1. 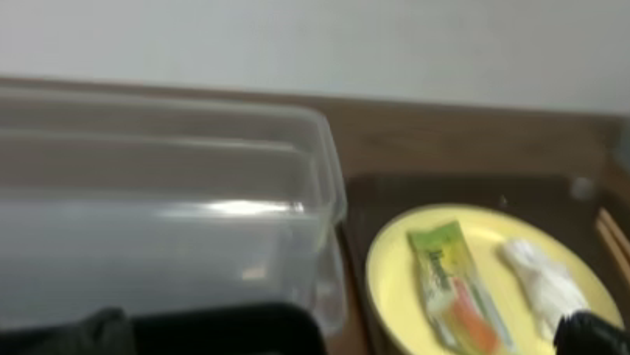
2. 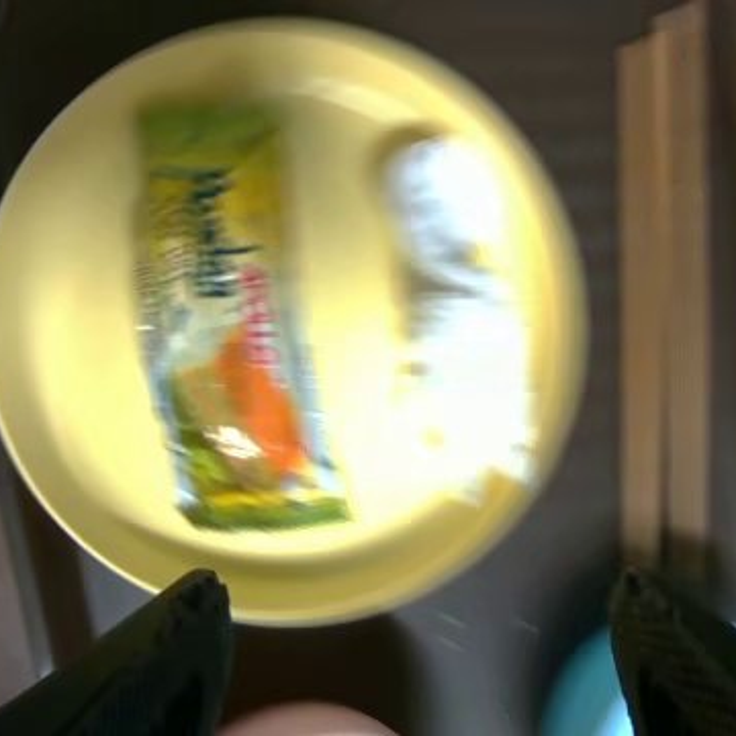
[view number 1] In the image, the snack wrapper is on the right.
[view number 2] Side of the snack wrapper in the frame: left.
